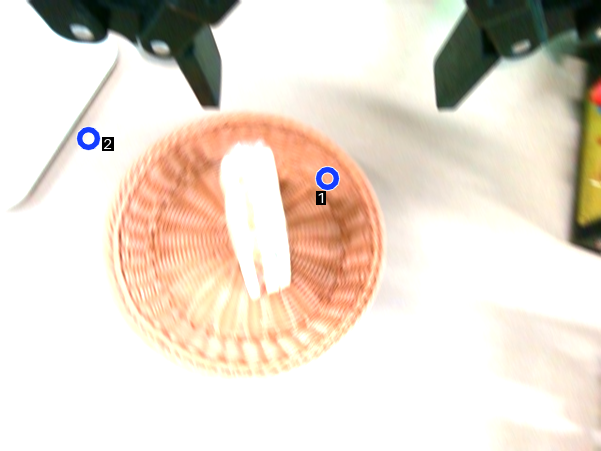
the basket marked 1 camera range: 44.9 centimeters
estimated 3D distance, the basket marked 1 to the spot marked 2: 30.5 centimeters
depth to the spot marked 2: 45.6 centimeters
